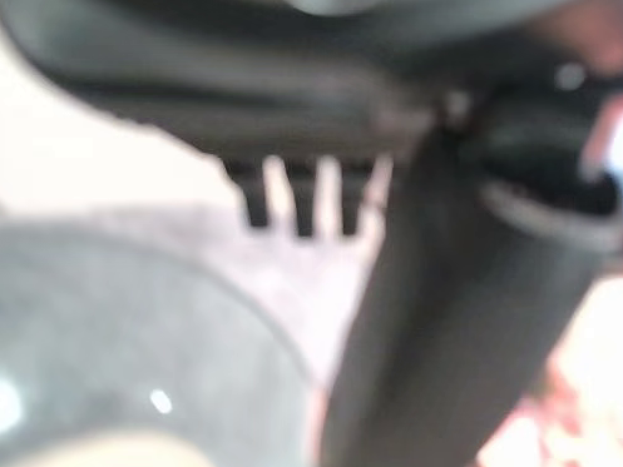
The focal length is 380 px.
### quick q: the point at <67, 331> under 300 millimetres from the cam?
yes

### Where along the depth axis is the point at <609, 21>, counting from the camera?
41 millimetres

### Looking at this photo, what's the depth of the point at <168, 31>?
45 millimetres

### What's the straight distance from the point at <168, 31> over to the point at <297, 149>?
35 millimetres

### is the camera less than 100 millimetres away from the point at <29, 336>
no

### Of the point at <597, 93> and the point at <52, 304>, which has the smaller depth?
the point at <597, 93>

